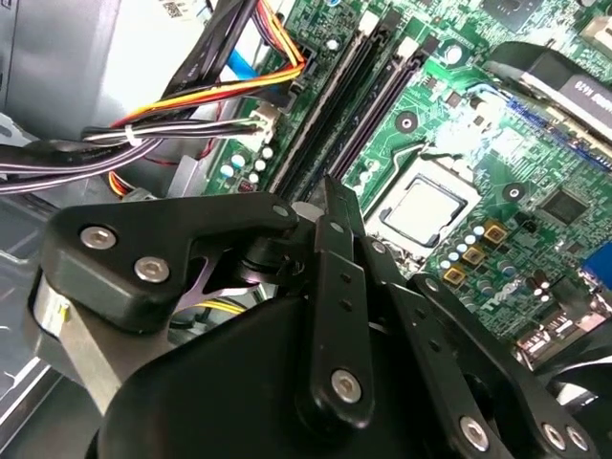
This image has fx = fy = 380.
**distance from the spot at column 571, row 270 to the spot at column 114, row 251?
Options: 57mm | 562mm | 122mm | 262mm**
262mm

**the spot at column 505, row 112 vs the spot at column 153, row 279, which is further away
Options: the spot at column 505, row 112 | the spot at column 153, row 279**
the spot at column 505, row 112

**Note to self: check how much farther the spot at column 565, row 39 is from the camera than the spot at column 114, row 251.
Options: 105mm | 61mm**
105mm

**What's the range from the camera to the spot at column 316, row 184?
Options: 222mm | 452mm | 109mm | 921mm**
222mm

**Distance, the spot at column 505, row 112 to the spot at column 153, row 279?
Options: 111mm | 194mm**
194mm

**Could you estimate how far the spot at column 571, row 270 is from the camera?
Options: 429mm | 235mm**
235mm

**Could you estimate how far the spot at column 502, row 251 is from the camera?
Options: 107mm | 49mm | 234mm**
234mm

